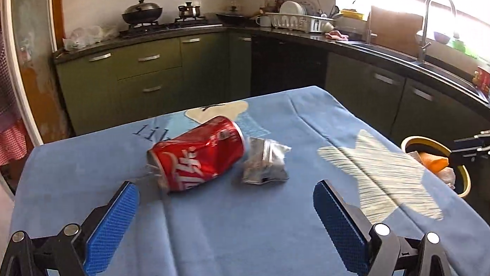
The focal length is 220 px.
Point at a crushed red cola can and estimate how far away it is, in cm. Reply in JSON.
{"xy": [196, 158], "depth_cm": 23.1}
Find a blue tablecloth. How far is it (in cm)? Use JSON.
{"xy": [242, 244], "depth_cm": 18.5}
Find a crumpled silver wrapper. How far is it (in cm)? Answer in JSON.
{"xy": [264, 162], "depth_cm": 25.5}
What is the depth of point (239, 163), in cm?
29.3
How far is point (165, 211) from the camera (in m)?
0.221
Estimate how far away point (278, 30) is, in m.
1.306
